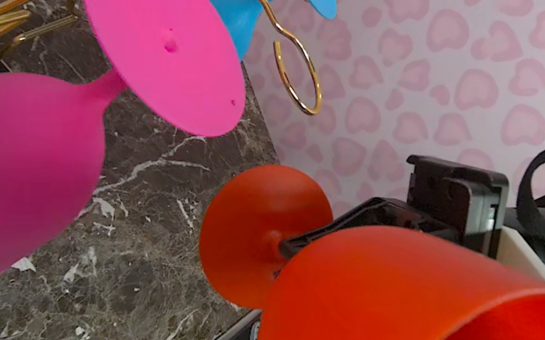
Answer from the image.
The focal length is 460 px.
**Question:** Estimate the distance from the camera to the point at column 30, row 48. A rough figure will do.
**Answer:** ~51 cm.

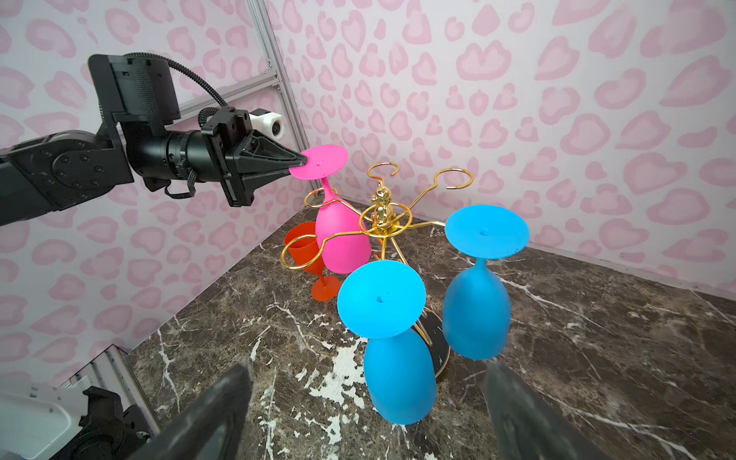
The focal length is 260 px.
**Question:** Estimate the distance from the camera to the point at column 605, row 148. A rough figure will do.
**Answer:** ~47 cm.

